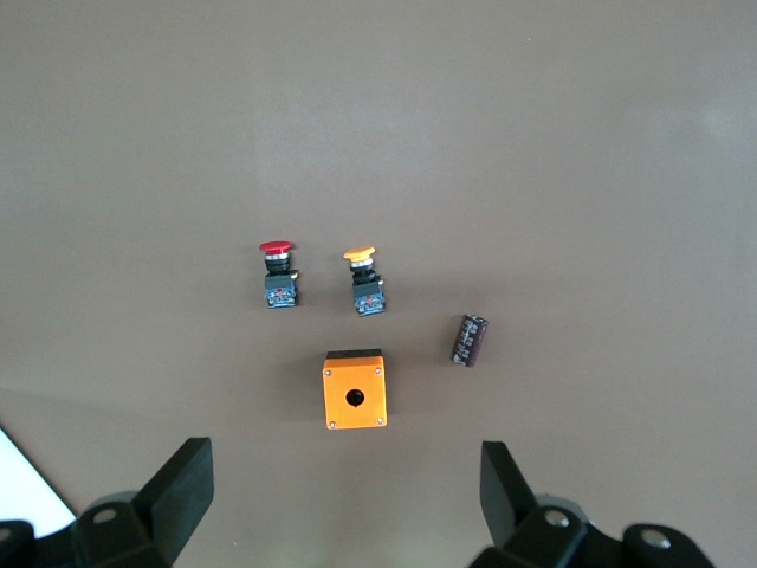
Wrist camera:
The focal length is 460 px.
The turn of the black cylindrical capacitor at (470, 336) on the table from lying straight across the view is 72 degrees.
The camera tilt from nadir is 11 degrees.
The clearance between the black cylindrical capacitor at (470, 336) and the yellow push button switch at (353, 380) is 0.088 meters.
